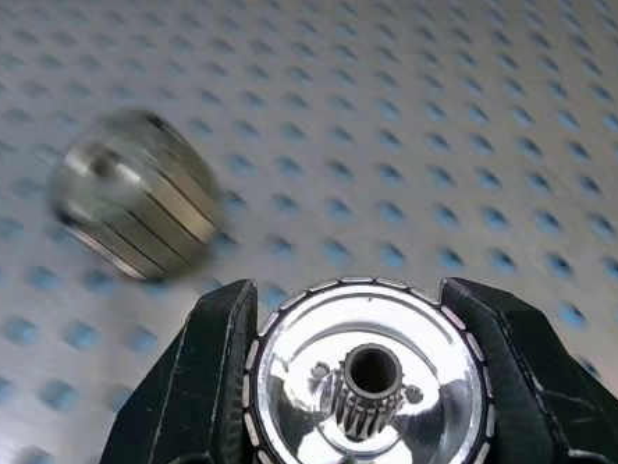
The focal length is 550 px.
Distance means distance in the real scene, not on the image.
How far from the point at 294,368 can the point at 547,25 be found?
19.9 cm

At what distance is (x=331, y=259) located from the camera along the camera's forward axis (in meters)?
0.148

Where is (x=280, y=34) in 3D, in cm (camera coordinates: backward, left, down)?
(-21.1, 1.1, -7.6)

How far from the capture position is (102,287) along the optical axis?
13.9cm

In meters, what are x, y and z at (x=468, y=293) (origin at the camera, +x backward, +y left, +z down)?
(-0.091, -0.026, 0.010)

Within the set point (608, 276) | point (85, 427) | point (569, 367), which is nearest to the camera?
point (569, 367)

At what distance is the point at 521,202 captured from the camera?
0.163m

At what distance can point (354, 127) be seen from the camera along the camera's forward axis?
0.180 meters

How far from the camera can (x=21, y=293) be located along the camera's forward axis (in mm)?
136

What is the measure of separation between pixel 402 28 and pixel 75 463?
18.7cm

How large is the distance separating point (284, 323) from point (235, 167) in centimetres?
9.1

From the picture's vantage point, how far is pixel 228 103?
185 mm

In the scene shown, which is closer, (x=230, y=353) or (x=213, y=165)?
(x=230, y=353)

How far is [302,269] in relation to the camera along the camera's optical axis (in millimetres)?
145

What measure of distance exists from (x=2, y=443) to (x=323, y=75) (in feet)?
0.490

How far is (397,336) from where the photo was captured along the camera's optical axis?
3.35 inches

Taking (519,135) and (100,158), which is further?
(519,135)

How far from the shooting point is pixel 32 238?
0.482ft

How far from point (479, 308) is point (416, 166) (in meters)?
0.090

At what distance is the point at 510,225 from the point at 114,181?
4.24 inches

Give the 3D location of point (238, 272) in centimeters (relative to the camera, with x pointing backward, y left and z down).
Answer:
(-14.4, 1.9, 1.1)

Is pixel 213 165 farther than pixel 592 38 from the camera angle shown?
No

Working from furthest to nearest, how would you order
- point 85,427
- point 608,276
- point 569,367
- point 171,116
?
point 171,116 → point 608,276 → point 85,427 → point 569,367
